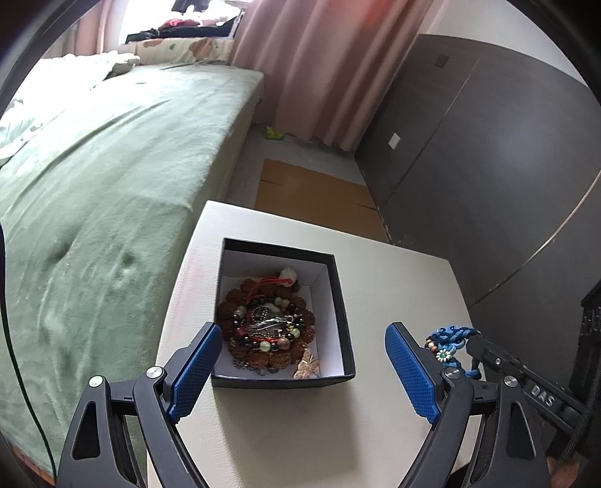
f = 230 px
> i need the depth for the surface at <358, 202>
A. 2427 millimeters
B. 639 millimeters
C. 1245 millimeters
C. 1245 millimeters
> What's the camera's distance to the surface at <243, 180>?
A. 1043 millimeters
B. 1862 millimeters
A. 1043 millimeters
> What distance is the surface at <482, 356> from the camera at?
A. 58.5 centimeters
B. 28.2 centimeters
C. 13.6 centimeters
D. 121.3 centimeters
C. 13.6 centimeters
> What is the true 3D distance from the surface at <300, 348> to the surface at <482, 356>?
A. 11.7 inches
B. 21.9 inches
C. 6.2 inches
C. 6.2 inches
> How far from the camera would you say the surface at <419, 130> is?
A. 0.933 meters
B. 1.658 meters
A. 0.933 meters
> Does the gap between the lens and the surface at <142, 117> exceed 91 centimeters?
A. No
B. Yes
A. No
